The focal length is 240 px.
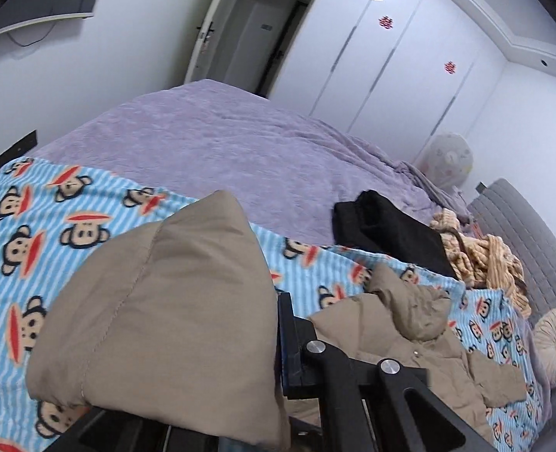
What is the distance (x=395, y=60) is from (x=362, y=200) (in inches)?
74.41

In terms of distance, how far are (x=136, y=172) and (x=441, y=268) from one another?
0.810m

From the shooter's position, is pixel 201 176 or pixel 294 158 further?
pixel 294 158

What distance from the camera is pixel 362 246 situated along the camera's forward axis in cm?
46.8

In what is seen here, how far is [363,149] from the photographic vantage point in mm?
1223

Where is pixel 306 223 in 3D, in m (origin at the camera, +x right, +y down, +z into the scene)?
(0.062, -0.006, 0.522)

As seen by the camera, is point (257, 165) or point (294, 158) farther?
point (294, 158)

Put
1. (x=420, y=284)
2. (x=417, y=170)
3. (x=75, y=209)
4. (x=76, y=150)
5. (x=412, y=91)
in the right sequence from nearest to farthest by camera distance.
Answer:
(x=75, y=209)
(x=76, y=150)
(x=420, y=284)
(x=417, y=170)
(x=412, y=91)

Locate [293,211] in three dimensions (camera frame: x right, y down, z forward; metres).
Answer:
(0.034, -0.032, 0.534)

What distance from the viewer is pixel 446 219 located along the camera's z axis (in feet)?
2.730

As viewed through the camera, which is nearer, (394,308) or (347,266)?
(394,308)

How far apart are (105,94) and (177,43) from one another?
2.914 feet

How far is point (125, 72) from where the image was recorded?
115.0 cm

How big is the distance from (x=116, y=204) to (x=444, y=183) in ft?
7.753

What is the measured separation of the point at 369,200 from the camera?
1.827 ft

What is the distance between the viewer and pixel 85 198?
0.289m

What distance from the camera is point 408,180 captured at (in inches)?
48.81

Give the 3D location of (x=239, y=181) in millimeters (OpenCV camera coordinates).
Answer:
(-89, -102, 537)

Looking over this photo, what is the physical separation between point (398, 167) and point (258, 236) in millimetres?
1252

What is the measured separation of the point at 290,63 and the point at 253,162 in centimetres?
169.7

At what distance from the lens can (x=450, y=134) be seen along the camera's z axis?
1637 millimetres

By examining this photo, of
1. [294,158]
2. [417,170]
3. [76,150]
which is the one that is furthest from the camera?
[417,170]

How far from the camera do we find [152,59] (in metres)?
1.344
